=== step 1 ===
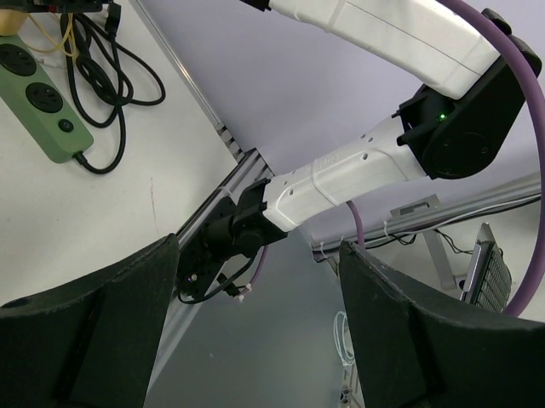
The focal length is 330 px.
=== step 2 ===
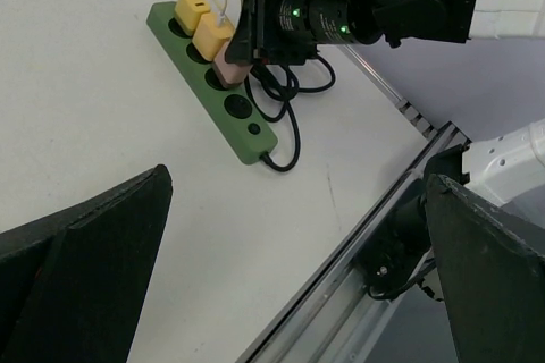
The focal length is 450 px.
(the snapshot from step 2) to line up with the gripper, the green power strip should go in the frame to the right.
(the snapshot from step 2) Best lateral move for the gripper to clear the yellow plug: right.
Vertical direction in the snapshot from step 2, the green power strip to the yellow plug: up.
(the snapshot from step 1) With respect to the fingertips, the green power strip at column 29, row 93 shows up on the left side of the frame.
